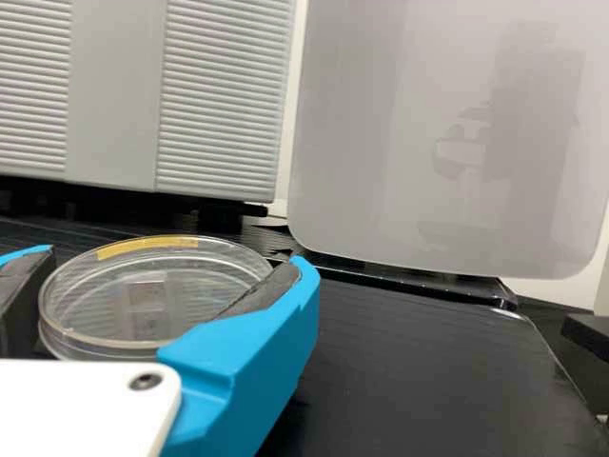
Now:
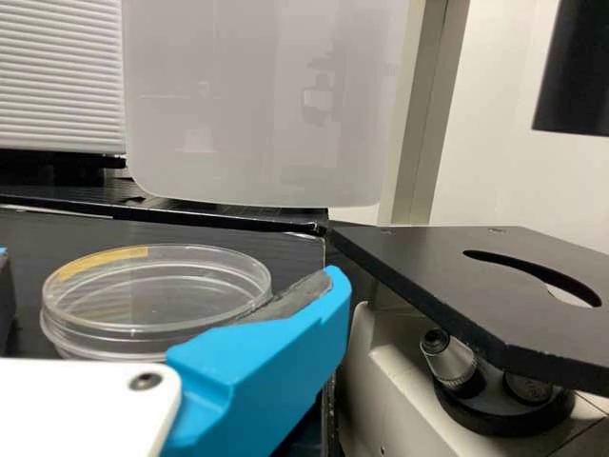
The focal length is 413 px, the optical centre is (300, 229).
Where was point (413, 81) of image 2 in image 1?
out of view
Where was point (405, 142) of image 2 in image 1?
out of view
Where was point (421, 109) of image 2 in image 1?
out of view
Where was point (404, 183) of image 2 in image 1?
out of view
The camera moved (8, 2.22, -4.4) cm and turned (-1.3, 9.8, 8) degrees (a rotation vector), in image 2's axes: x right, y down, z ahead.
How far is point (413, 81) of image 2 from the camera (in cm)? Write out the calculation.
Same point in image 1: out of view, so can't triangulate
Depth by eye ≈ 30.3 cm
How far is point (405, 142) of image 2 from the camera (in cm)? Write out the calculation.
Same point in image 1: out of view, so can't triangulate
Depth by eye ≈ 31.2 cm
